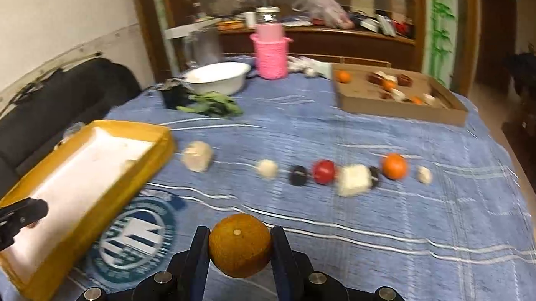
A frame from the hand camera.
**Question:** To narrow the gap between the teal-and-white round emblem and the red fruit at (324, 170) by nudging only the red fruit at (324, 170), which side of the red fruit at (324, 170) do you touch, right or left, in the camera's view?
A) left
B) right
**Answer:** B)

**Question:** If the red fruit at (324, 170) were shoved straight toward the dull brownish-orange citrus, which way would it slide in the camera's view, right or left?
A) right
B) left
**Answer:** B)

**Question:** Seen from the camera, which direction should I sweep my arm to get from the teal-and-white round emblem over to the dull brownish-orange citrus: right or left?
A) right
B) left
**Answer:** A)

